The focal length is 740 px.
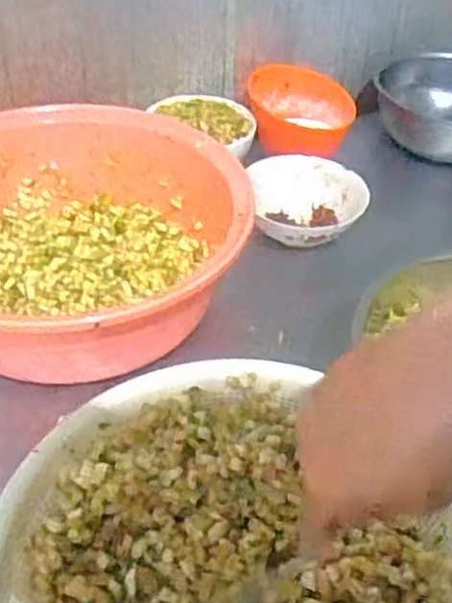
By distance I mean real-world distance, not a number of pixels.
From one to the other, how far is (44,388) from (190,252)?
0.22 meters

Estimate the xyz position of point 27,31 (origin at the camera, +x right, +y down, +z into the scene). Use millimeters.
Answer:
(-215, -295, 829)

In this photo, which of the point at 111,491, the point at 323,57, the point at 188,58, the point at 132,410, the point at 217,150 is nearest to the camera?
the point at 111,491

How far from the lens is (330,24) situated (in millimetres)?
1076

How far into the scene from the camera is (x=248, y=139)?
90.6cm

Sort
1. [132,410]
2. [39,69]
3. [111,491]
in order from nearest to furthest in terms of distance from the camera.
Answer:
[111,491] → [132,410] → [39,69]

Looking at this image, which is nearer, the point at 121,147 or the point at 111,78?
the point at 121,147

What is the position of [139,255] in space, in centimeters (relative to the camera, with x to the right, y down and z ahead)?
(-8.8, -4.7, 76.7)

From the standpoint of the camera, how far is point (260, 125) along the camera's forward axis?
3.126 ft

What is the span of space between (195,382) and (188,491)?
76 mm

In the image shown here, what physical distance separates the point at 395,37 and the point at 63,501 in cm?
95.2

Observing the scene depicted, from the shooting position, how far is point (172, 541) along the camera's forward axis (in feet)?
1.48

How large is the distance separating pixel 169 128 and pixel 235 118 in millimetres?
168

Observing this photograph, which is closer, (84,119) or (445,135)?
(84,119)

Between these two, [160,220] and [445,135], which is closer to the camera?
[160,220]

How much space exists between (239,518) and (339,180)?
515mm

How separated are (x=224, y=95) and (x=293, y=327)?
35.1 cm

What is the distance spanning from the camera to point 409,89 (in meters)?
1.06

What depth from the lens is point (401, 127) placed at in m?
1.00

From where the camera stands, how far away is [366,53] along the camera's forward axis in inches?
44.91

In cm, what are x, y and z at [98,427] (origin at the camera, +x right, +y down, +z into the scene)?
(-8.1, 8.1, 47.9)

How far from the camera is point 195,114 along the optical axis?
0.91m

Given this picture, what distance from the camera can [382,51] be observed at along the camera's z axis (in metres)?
1.15
